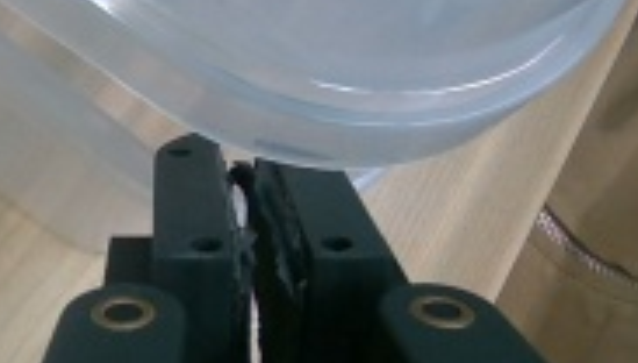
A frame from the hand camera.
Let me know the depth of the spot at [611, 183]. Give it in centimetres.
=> Close to 33.1 cm.
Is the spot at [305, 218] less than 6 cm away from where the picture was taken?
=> no
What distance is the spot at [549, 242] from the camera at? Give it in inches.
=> I'd estimate 12.6 in.
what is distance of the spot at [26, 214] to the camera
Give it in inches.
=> Estimated at 7.8 in.
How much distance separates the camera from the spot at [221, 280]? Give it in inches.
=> Estimated at 3.3 in.
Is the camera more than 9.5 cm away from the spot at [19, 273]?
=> yes
